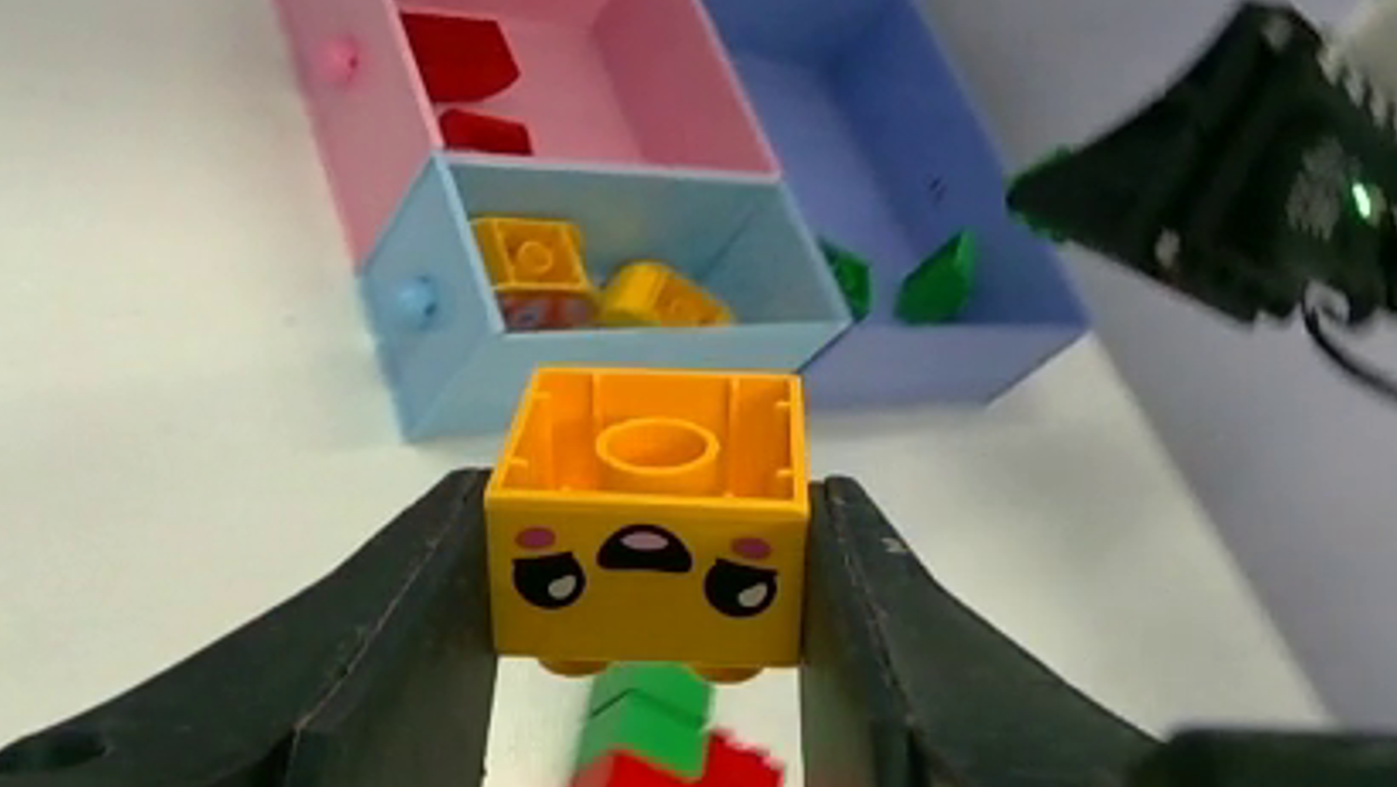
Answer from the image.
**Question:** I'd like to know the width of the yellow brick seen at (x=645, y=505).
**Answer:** 3.1cm.

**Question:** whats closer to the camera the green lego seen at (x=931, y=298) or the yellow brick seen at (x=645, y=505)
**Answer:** The yellow brick.

